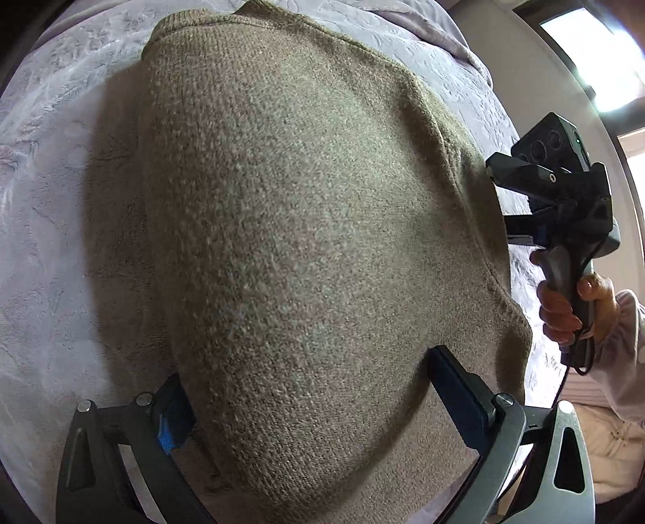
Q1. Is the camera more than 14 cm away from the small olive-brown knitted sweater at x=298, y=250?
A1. No.

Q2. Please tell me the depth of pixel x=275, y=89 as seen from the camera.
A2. ~6.7 cm.

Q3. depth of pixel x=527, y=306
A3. ~23.3 cm.

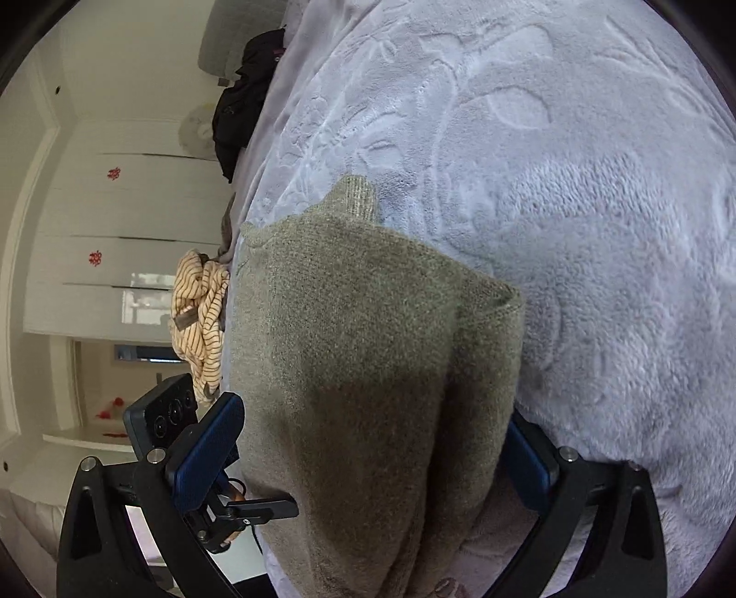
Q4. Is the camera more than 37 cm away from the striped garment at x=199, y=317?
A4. Yes.

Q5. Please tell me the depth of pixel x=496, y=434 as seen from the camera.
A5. ~6.5 cm.

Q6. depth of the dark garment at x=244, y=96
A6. ~68.9 cm.

